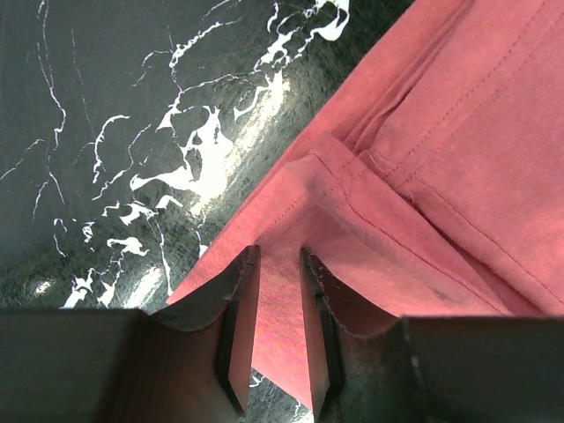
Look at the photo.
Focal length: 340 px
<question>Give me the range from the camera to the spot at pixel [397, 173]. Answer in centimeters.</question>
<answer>12.4 cm</answer>
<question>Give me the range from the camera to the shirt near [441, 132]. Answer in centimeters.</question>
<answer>11.6 cm</answer>
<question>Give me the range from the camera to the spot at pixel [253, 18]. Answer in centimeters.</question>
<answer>12.7 cm</answer>
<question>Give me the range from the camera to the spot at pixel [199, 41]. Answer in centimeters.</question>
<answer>13.4 cm</answer>
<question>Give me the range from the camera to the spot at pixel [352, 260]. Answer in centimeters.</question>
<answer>14.0 cm</answer>
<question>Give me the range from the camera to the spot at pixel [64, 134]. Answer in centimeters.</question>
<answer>16.2 cm</answer>
